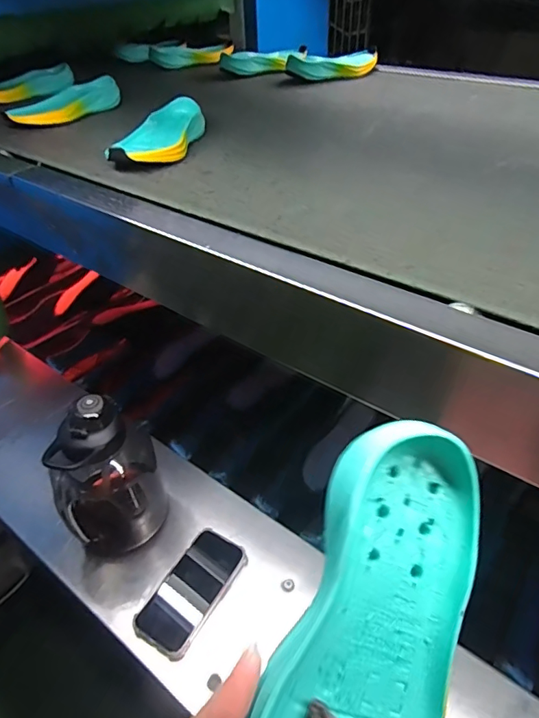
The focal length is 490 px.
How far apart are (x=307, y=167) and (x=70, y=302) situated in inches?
32.90

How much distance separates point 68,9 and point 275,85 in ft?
1.283

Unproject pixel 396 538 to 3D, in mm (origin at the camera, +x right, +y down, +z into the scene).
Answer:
(62, 88, 241)

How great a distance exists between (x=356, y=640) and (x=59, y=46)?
45.24 inches

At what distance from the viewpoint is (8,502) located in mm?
741

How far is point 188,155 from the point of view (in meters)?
0.657

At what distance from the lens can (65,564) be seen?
0.667 meters

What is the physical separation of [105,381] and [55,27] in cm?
72.4

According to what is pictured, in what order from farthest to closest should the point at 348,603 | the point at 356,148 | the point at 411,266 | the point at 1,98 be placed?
the point at 1,98
the point at 356,148
the point at 411,266
the point at 348,603

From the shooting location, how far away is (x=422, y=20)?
163.3 cm

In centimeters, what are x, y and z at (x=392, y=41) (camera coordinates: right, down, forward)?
(42.3, -109.3, 168.7)

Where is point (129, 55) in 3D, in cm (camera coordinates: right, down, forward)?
(-31.4, -68.0, 109.8)

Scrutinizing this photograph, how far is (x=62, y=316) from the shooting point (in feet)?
3.987

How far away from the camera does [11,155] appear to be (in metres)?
0.718

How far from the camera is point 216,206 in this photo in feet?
1.756

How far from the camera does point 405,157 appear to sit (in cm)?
64.0

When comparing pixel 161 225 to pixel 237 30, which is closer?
pixel 161 225

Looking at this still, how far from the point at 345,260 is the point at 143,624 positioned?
500 mm

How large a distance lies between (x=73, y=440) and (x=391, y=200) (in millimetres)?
450

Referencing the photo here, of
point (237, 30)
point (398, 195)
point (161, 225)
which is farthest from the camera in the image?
point (237, 30)

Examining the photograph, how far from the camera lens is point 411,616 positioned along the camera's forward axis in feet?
0.762

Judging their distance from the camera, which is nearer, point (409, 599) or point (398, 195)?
point (409, 599)

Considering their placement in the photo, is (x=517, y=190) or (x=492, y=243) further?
(x=517, y=190)
